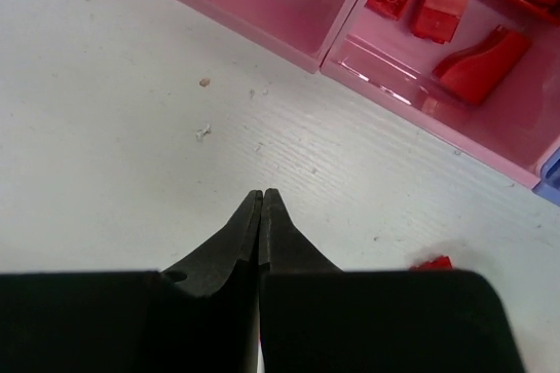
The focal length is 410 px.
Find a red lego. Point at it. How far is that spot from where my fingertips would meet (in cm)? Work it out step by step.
Where the fingertips would meet: at (265, 198), depth ≈ 14.9 cm
Red lego: at (438, 14), depth ≈ 16.1 cm
Forward = object depth - fingertip depth = 16.1 - 14.9 = 1.2 cm
Right of the fingertips ≈ 6.9 cm
Down from the fingertips ≈ -7.1 cm
Total distance = sqrt(forward^2 + right^2 + down^2) = sqrt(1.2^2 + 6.9^2 + (-7.1)^2) = 10.0 cm
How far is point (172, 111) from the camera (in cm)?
21.5
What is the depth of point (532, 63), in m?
0.155
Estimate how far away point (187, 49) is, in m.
0.201
